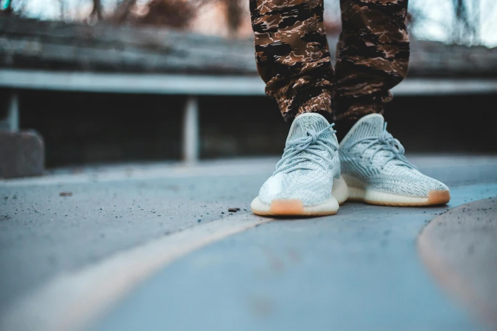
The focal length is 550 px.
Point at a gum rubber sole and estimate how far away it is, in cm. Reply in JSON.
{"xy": [398, 198], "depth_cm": 102.9}
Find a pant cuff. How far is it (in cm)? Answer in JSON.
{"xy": [304, 104], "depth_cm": 103.2}
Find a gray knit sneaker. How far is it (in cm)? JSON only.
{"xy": [384, 168], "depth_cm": 108.0}
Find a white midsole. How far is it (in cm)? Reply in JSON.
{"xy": [317, 208], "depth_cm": 90.3}
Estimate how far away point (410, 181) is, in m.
1.028
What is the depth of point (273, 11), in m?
1.020
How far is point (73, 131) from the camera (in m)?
2.916
